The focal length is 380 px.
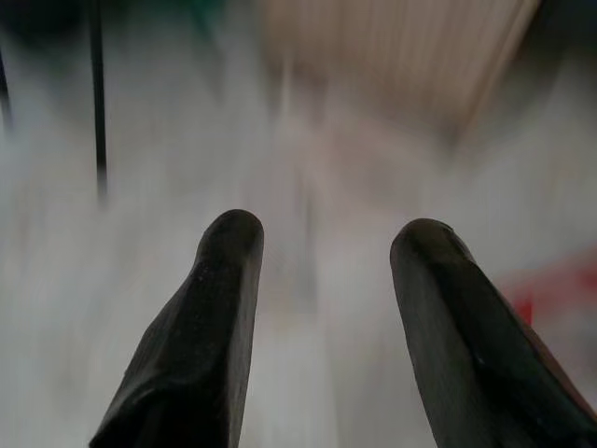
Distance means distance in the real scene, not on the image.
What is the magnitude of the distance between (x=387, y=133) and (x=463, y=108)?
17.5 centimetres

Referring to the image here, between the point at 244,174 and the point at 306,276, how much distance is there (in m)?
0.285

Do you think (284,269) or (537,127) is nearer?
(284,269)

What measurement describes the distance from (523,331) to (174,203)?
87.0cm

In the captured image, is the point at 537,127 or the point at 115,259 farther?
the point at 537,127

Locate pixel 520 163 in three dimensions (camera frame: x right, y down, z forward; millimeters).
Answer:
(507, -145, 880)

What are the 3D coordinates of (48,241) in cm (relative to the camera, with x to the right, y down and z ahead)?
(-56.4, 3.3, 85.5)

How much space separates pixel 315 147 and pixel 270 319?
16.37 inches

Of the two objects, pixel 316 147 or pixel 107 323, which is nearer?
pixel 107 323

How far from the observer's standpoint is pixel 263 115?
38.18 inches

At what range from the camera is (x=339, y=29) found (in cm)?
87.9

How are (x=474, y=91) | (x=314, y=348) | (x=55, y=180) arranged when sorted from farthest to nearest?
(x=55, y=180), (x=474, y=91), (x=314, y=348)

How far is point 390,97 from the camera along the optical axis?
38.64 inches

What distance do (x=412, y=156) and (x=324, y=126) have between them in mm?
226

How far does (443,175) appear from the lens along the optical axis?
34.39 inches

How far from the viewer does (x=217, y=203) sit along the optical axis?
866 millimetres

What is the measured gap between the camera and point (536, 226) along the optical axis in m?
0.825

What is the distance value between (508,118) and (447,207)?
1.015ft

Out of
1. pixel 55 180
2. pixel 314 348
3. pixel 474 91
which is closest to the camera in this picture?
pixel 314 348

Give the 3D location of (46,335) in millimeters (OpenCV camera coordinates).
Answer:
(-519, 223, 782)

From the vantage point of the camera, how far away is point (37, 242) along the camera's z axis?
0.856m

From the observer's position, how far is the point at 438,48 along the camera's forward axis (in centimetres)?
78.7

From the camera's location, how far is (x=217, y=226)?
3.76 inches
